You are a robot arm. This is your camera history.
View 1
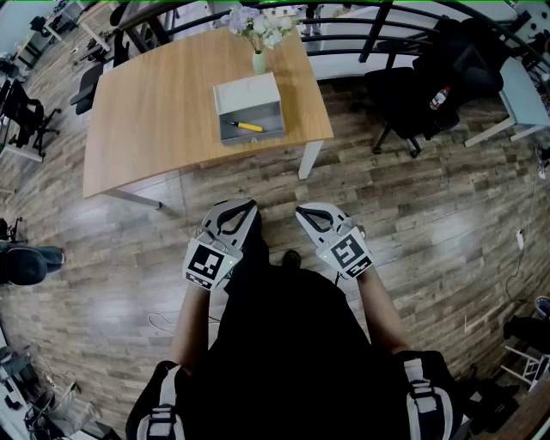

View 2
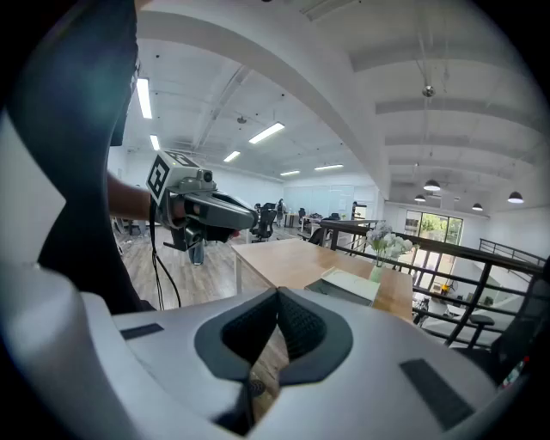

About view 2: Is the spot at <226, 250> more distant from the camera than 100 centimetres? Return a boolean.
true
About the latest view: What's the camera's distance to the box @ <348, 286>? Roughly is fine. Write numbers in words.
forty-seven centimetres
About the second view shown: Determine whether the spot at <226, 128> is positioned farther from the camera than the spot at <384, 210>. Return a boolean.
false
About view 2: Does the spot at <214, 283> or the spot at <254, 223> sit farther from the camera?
the spot at <214, 283>
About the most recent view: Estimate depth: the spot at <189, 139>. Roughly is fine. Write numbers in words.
three hundred fifty-five centimetres
